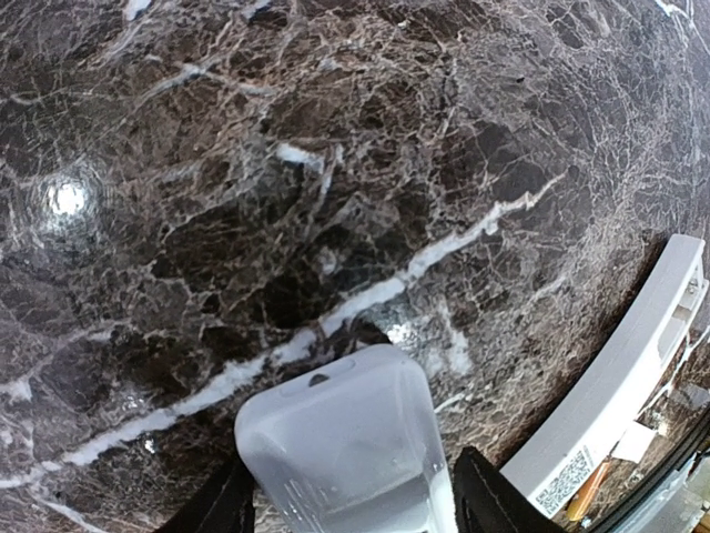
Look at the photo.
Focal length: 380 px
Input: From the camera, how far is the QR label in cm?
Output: The QR label sits about 11.7 centimeters away.
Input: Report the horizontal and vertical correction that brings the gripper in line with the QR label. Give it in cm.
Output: Move 9.1 centimeters to the right and 3.5 centimeters down.
